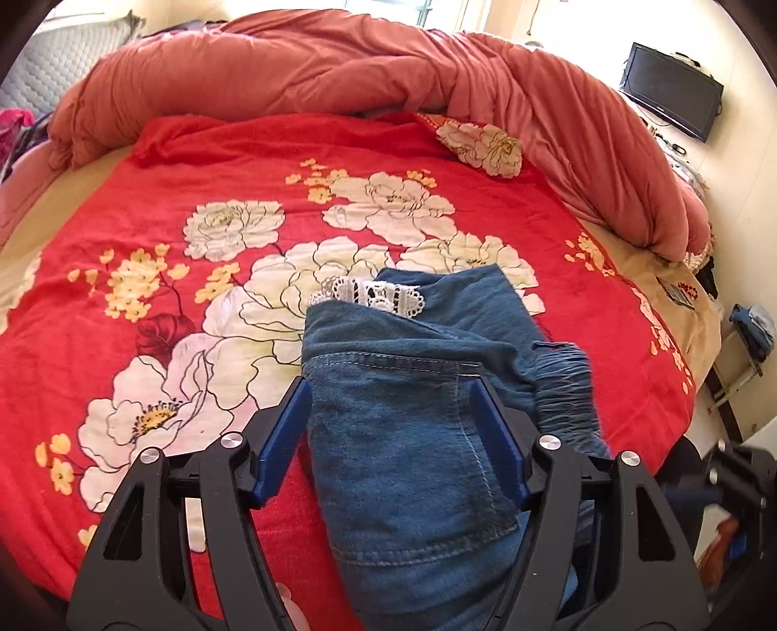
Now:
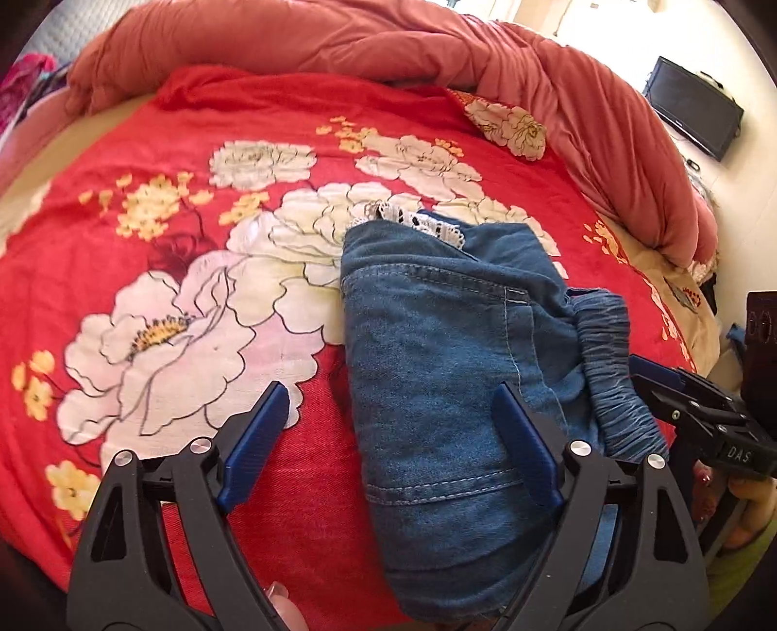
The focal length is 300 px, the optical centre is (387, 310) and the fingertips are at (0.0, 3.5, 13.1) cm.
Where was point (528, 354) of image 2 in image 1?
[480, 427]
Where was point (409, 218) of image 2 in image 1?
[365, 291]
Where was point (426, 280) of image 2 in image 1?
[375, 367]
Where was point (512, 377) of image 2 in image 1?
[462, 448]
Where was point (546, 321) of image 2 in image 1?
[501, 393]
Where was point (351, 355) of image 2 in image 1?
[311, 440]
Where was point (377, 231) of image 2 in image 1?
[331, 313]
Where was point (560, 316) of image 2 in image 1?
[519, 383]
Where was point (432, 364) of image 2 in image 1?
[377, 449]
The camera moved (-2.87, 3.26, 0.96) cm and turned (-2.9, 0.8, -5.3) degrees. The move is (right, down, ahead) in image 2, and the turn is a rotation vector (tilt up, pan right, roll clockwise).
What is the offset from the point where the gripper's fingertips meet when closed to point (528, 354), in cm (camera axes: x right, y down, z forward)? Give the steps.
Match in image 1: (480, 427)
Lens distortion: too large to triangulate
Estimated depth ≈ 12.2 cm
Right of the camera ≈ 6.2 cm
Down from the camera ≈ 2.0 cm
From the fingertips = (right, down, depth) − fingertips = (6.2, 2.0, 12.2) − (0.0, 3.5, 13.1) = (6.2, -1.5, -0.9) cm
Between the fingers? no
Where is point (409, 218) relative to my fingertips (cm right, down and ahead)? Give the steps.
Match in image 1: (365, 291)
Lens distortion: small
Corrected for the turn = (365, 291) rotated by (2.9, -0.8, 5.3) degrees = (363, 274)
Shift in y = 274 − 218 = 56 px
Pixels from centre = 274 − 310 = -36 px
Depth = (focal length × move down − pixels from centre × move ahead) ÷ shift = (300 × 3.26 − (-36) × 0.96) ÷ 56 = (978 − (-34.56)) ÷ 56 = 1012.56 ÷ 56 = 18.1 cm
Right of the camera ≈ 1.3 cm
Down from the camera ≈ -5.7 cm
From the fingertips = (right, down, depth) − fingertips = (1.3, -5.7, 18.1) − (0.0, 3.5, 13.1) = (1.3, -9.2, 5.0) cm
Between the fingers? no
